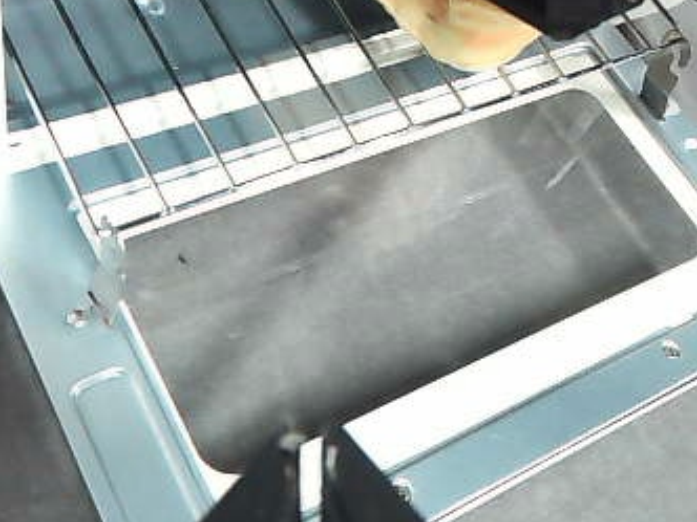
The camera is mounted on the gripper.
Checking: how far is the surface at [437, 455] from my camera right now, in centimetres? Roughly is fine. 31
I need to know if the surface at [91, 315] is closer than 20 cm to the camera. no
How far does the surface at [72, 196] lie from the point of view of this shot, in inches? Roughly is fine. 13
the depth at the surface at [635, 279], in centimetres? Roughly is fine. 42
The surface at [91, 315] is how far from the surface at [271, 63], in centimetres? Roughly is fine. 12
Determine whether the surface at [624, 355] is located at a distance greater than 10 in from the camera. yes
